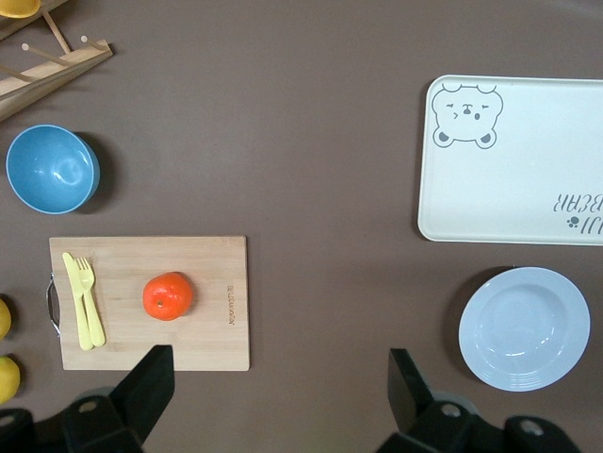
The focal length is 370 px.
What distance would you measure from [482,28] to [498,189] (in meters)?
0.26

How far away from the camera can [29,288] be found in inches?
24.96

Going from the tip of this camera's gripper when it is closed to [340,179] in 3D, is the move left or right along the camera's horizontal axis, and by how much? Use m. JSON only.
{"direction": "right", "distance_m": 0.070}

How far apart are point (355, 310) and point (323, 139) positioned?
0.30 metres

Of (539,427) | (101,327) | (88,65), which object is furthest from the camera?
(101,327)

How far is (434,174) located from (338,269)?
8.86 inches

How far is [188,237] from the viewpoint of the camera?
607 millimetres

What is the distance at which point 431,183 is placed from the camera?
60.4 centimetres

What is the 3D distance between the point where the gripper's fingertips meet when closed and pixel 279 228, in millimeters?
460

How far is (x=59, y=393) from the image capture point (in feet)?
2.17

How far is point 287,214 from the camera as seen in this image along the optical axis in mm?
615

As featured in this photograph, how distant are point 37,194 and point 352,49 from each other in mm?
552

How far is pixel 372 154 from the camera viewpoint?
23.66 inches

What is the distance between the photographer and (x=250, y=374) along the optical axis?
654 mm

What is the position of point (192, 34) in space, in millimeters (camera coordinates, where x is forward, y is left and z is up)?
(575, 177, 310)

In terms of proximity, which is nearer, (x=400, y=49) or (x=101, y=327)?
(x=400, y=49)

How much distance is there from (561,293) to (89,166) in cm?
80.8

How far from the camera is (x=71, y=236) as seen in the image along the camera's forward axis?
2.035ft

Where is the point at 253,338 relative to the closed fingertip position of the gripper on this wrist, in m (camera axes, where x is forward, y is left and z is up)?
(0.481, 0.079, -0.128)

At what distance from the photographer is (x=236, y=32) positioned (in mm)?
574

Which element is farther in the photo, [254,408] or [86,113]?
[254,408]

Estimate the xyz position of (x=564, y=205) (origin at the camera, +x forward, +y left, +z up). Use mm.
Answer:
(607, -437, 42)

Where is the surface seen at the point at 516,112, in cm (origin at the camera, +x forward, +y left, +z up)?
(58.7, -34.4, 19.1)

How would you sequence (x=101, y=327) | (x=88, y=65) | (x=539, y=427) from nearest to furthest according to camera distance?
(x=539, y=427)
(x=88, y=65)
(x=101, y=327)

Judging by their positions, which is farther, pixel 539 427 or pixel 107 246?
pixel 107 246

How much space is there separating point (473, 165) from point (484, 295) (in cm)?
21.7

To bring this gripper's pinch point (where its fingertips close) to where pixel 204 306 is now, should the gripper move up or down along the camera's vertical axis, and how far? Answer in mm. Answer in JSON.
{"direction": "down", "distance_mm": 67}
